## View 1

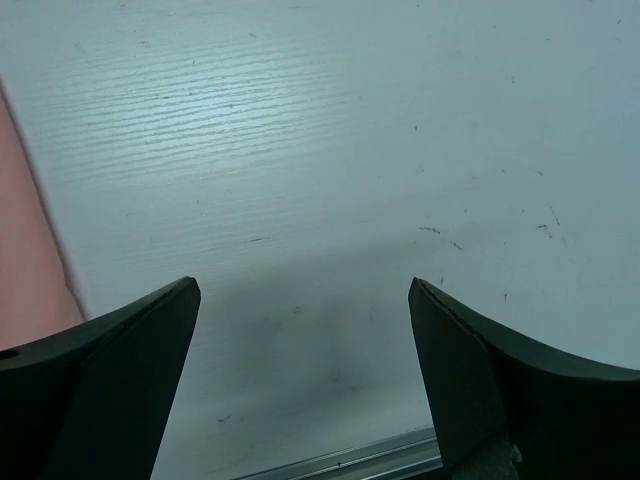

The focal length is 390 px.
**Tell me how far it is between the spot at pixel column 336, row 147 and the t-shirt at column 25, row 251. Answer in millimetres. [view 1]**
190

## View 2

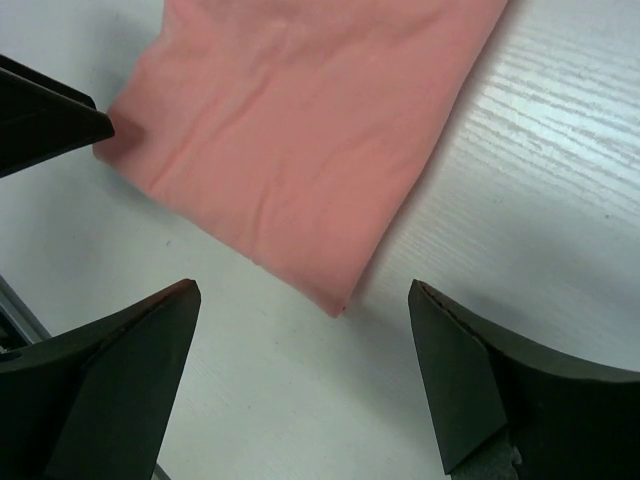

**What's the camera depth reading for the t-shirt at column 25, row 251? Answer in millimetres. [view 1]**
219

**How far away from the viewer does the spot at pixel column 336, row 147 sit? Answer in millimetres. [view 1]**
242

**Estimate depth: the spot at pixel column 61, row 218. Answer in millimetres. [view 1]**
221

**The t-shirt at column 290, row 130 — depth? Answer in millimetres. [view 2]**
237

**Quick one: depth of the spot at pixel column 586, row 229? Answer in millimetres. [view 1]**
281

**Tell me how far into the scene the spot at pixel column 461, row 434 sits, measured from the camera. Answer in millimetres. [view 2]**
96

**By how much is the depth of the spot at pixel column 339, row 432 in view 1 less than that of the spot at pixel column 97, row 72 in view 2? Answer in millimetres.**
70

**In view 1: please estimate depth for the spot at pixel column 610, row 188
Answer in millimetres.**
280

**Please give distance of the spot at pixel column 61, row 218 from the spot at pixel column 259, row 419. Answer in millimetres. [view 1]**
172

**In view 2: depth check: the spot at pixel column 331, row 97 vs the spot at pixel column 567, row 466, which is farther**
spot at pixel column 331, row 97

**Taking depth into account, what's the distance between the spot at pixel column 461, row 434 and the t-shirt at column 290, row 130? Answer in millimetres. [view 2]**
190

